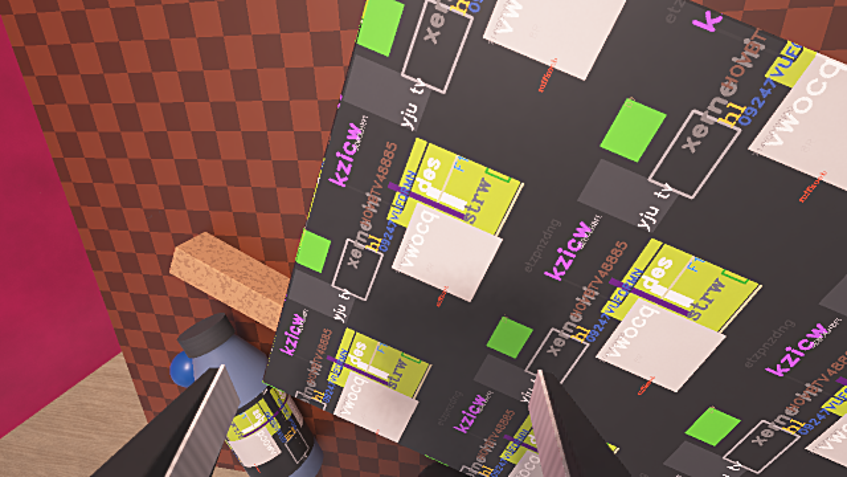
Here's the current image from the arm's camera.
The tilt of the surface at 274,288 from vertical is 0°.
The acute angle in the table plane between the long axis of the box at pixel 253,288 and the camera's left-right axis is 28°.
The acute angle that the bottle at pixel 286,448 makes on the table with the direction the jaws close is 67°.
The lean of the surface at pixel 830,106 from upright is 90°.
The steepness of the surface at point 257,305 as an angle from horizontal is 0°.
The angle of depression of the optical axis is 66°.
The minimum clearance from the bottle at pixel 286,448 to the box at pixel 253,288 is 1.7 centimeters.
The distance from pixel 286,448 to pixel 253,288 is 11.3 centimeters.
